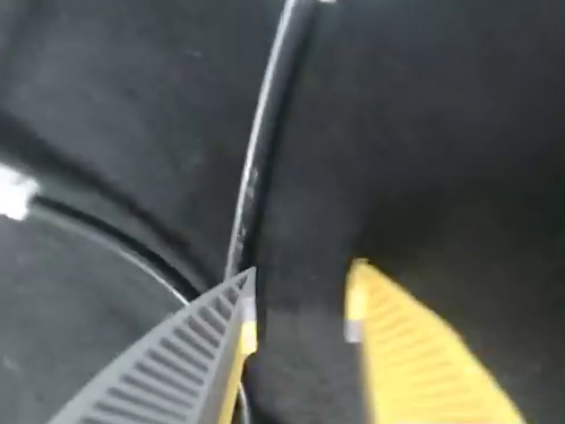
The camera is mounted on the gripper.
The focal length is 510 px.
Question: Can you measure the surface at (485, 170) to the surface at (30, 7)?
Answer: roughly 3.9in

Question: Is the surface at (462, 254) less than 3in from the camera?
Answer: no

Question: What distance separates the surface at (485, 170) from the camera?
Answer: roughly 4.3in

Question: 7in: is the surface at (30, 7) farther than that from the camera?
Answer: no

Question: What is the distance between the camera and the surface at (533, 193)?
Answer: roughly 4.4in

Question: What's the range from the camera to the surface at (465, 148)?
Answer: roughly 4.2in

Question: The surface at (465, 148) to the surface at (462, 254), how far?
Answer: roughly 1.0in

Question: From where this photo was taken, how far away is the surface at (558, 223)?
Answer: roughly 4.5in

